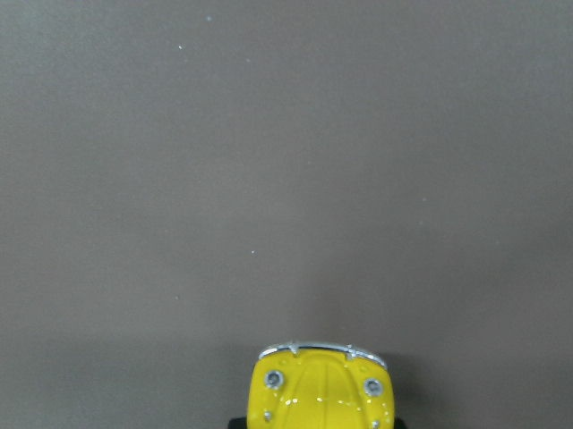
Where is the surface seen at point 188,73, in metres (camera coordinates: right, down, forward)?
(-0.040, -0.058, 0.170)

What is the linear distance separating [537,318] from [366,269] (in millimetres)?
75

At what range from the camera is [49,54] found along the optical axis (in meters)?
0.171

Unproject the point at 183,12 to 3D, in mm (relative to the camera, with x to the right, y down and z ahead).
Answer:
(-41, -82, 167)

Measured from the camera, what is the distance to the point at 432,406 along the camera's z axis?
182 mm

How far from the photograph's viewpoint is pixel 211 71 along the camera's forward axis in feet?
0.555

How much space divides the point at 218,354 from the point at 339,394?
2.78 inches

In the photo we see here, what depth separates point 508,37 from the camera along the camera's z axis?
0.532 feet

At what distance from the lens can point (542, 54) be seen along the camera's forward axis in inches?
6.39

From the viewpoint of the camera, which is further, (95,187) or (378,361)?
(95,187)

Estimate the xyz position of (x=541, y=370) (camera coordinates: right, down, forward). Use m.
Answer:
(0.110, 0.067, 0.178)

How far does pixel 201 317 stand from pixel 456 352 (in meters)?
0.111

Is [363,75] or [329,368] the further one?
[363,75]

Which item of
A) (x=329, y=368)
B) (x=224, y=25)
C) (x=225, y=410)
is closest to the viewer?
(x=329, y=368)

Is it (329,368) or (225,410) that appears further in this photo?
(225,410)

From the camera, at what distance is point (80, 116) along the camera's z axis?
0.571ft

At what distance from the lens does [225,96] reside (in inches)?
6.70

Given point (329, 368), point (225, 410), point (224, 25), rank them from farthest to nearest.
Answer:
point (225, 410) → point (224, 25) → point (329, 368)

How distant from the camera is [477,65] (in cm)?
16.4

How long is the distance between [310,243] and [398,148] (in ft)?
0.175

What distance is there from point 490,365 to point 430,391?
0.092 ft

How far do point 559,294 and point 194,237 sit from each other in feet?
0.511

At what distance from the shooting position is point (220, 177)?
174 millimetres
